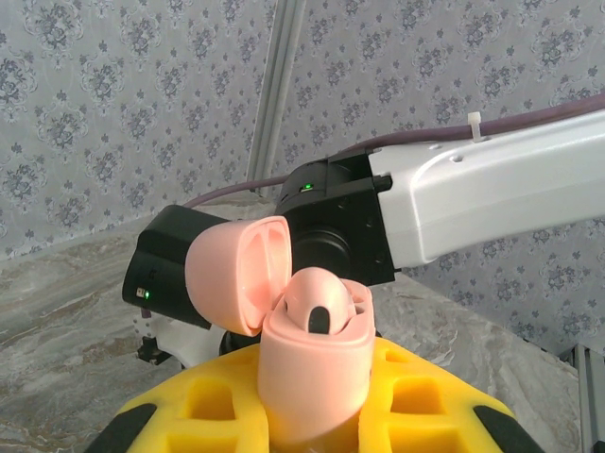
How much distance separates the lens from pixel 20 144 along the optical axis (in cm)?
46.2

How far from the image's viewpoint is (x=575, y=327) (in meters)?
0.622

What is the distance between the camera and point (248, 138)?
83.6cm

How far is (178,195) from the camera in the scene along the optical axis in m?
0.728

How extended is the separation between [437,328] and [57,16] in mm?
669

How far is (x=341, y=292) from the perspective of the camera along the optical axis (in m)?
0.066

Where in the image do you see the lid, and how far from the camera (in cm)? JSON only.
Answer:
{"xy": [236, 283], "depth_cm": 6.0}

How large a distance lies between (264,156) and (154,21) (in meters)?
0.388

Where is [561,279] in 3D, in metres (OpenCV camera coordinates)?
(0.434, 0.089, 0.612)

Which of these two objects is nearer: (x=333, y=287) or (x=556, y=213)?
(x=333, y=287)

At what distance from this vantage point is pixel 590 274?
1.920 feet

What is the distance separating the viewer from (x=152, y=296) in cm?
21.1

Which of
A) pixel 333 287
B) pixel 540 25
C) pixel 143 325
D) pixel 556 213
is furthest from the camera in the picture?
pixel 540 25

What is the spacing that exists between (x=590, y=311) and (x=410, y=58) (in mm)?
519

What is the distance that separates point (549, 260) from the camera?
0.612 m

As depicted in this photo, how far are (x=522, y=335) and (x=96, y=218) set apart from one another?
2.534ft

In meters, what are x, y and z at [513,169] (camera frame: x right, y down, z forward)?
(0.093, -0.025, 0.160)

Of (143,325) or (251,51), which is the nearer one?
(143,325)
